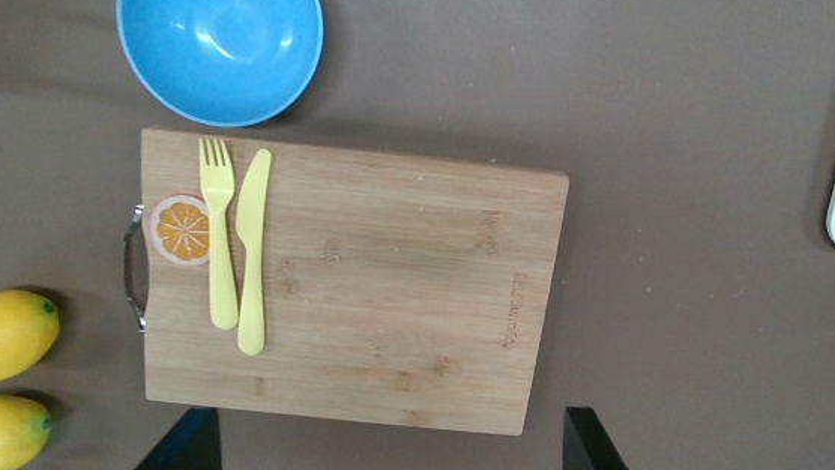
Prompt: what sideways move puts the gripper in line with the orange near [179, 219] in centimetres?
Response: left by 18 cm

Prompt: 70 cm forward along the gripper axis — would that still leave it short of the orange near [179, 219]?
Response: no

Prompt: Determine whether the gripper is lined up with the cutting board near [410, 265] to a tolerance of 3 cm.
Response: yes

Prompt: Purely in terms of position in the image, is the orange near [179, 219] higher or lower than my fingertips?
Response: higher

